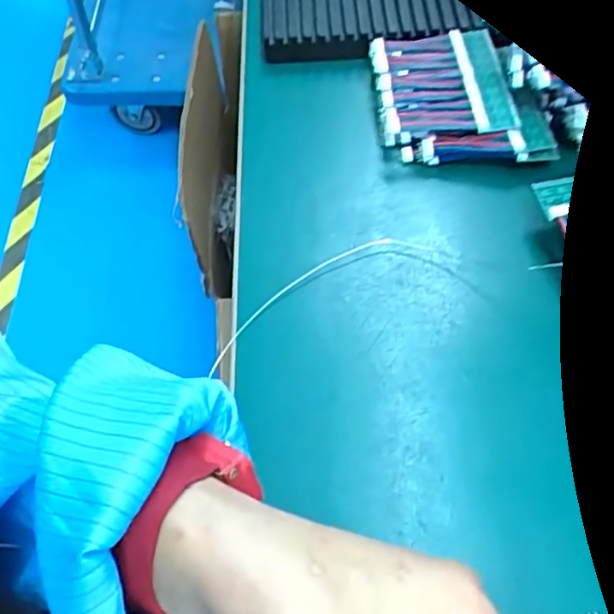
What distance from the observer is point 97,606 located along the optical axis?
0.18 meters

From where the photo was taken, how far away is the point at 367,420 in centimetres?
31.8

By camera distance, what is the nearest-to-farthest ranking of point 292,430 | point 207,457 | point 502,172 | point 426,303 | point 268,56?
point 207,457 → point 292,430 → point 426,303 → point 502,172 → point 268,56

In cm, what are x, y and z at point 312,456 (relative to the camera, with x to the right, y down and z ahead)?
(0.3, 7.1, 31.0)

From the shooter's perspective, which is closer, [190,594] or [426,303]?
[190,594]

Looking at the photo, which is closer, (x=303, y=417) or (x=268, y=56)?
(x=303, y=417)

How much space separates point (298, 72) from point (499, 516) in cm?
34.1

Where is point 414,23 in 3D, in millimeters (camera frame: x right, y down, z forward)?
(76, -199, 457)

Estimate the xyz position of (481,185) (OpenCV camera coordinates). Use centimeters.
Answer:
(10.6, -7.4, 39.7)

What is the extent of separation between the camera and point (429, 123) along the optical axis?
1.326 ft

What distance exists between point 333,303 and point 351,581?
0.19 metres

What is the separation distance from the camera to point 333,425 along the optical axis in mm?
318

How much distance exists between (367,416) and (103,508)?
0.522 ft

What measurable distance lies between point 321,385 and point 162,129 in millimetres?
1312

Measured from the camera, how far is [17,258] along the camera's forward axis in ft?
4.63

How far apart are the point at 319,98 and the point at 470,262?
201 mm

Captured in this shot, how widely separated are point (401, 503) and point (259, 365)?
0.324 feet

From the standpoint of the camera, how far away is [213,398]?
0.765ft

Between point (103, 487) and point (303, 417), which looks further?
point (303, 417)

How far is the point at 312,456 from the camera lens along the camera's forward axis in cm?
31.0

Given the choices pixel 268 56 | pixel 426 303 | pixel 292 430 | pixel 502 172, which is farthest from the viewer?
pixel 268 56

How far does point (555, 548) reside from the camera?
0.928 ft

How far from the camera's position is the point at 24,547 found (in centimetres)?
22.0
